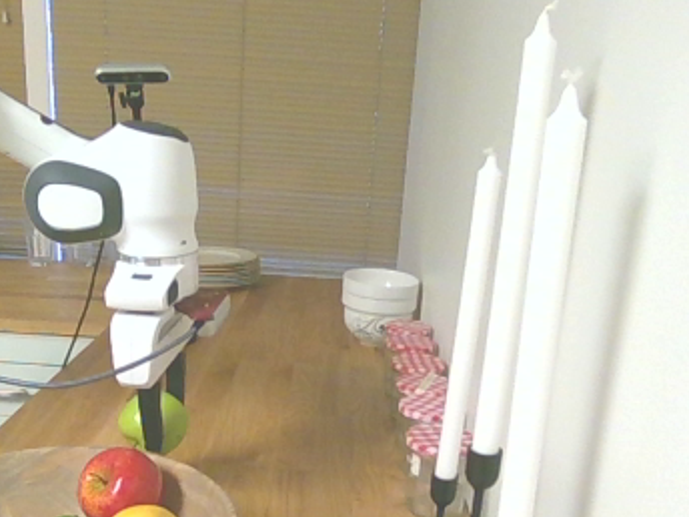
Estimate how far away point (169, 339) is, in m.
0.85
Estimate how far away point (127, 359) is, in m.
0.79
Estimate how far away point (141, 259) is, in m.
0.81
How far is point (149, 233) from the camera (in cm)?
79.9
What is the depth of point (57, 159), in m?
0.79
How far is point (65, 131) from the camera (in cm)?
89.9
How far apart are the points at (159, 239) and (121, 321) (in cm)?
9.4
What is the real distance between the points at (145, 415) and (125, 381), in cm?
7.9
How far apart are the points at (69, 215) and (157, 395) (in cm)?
20.9
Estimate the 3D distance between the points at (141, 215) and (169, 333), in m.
0.13
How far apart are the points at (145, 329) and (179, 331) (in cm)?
11.0
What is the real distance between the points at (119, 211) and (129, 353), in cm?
14.4
